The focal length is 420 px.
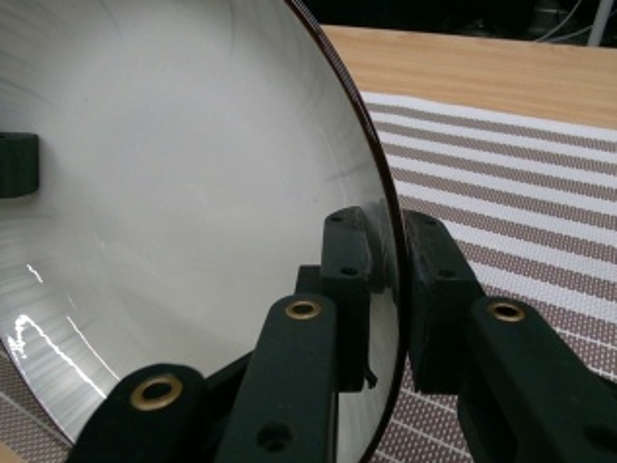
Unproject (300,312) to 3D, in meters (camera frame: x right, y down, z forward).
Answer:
(-0.001, 0.014, 0.075)

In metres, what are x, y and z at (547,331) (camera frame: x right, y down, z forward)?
(0.038, 0.016, 0.064)

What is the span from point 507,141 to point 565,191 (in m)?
0.06

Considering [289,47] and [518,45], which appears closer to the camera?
[289,47]

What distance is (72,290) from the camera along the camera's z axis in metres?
0.18

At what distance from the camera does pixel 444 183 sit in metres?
0.24

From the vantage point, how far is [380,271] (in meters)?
0.09

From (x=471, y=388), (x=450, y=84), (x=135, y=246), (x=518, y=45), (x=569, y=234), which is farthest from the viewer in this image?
(x=518, y=45)

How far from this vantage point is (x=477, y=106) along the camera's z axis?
0.970ft

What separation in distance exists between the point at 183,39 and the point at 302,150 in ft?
0.15

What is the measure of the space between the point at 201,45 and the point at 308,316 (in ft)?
0.27

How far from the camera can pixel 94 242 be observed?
172mm

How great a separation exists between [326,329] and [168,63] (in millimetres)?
98

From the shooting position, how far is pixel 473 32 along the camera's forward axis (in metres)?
1.81

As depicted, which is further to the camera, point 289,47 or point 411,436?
point 411,436

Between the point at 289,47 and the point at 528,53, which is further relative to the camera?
the point at 528,53

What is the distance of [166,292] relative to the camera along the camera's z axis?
0.16 metres

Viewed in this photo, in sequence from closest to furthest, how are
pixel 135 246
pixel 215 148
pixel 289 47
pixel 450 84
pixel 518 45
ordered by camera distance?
pixel 289 47, pixel 215 148, pixel 135 246, pixel 450 84, pixel 518 45

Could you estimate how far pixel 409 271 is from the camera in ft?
0.28

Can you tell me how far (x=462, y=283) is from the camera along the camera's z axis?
73 mm

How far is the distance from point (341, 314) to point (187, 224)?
0.09m

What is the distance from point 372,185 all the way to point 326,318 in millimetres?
36

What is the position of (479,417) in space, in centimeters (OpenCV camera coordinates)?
(2.9, 3.1, 6.8)
